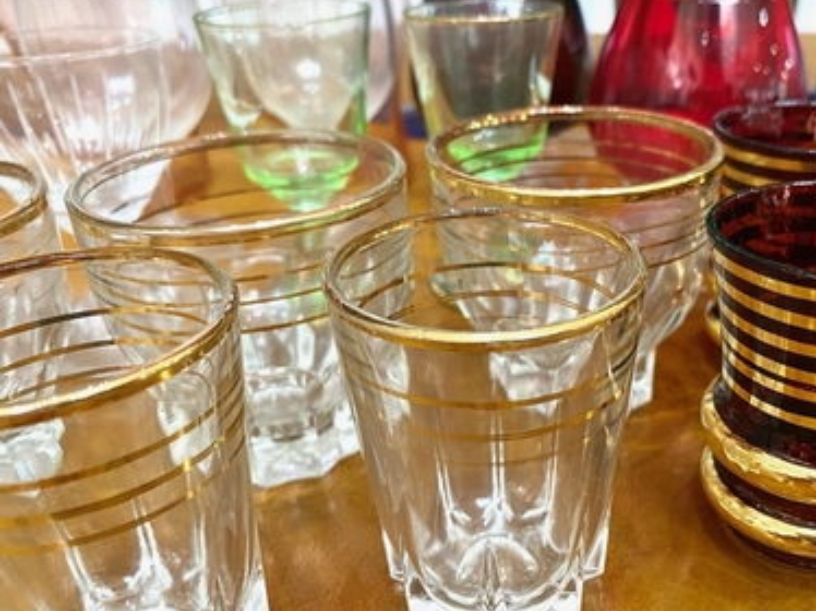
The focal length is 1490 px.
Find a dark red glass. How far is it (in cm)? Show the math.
Pixel: (701, 49)
Edges: (598, 60), (797, 40)
Size in the image = √((797 - 598)² + (60 - 40)²) = 200 px
Physical size ≈ 6.8 cm
Depth = focal length × physical size / size in the image = 1490 × 6.8 / 200 = 50.7 cm
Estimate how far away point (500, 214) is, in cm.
38.3
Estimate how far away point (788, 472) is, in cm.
36.9
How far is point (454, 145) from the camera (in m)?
0.431
